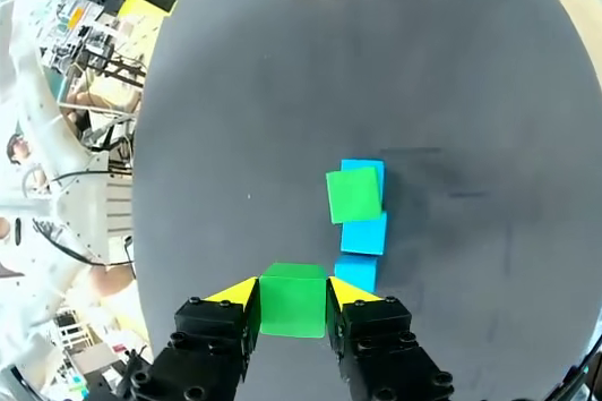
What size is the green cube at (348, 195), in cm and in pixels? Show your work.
Physical size ≈ 2.8 cm
Endpoints: (329, 198), (378, 192)
Size in pixels = sqrt((378 - 329)^2 + (198 - 192)^2) = 49 px
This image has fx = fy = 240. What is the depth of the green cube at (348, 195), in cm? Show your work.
Distance = focal length * physical size / size in pixels = 240 * 2.8 / 49 = 13.7 cm
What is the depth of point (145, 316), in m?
0.29
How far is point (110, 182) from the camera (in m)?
0.47
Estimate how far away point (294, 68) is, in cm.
21.2
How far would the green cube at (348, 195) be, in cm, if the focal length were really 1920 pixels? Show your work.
Distance = focal length * physical size / size in pixels = 1920 * 2.8 / 49 = 109.7 cm
